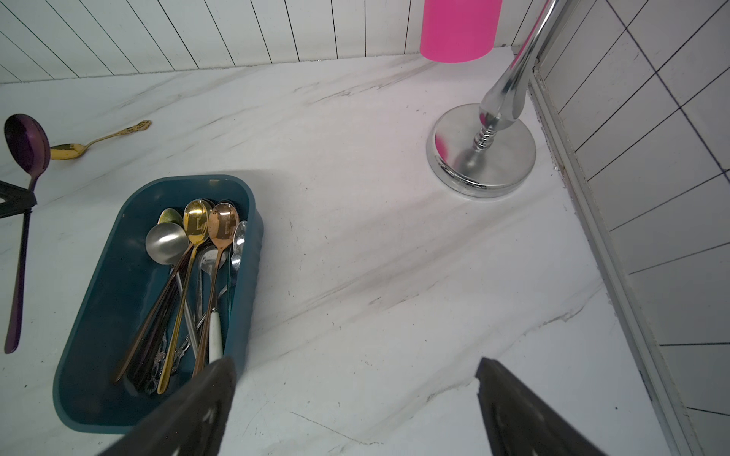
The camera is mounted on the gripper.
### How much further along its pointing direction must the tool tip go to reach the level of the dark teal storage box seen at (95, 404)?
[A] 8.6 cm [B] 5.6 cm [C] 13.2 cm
A

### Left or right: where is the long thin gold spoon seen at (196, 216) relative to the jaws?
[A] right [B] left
B

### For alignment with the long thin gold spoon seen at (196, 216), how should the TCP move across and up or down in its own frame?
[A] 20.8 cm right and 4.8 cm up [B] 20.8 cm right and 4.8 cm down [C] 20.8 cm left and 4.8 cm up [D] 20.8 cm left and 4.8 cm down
D

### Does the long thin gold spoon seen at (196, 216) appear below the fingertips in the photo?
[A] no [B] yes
A

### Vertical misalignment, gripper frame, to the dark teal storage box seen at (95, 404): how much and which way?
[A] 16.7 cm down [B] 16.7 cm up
A

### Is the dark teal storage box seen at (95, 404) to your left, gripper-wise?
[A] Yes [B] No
A

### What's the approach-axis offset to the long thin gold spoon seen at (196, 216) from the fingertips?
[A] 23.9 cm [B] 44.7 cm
A

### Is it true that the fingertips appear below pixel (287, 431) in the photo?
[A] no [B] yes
A

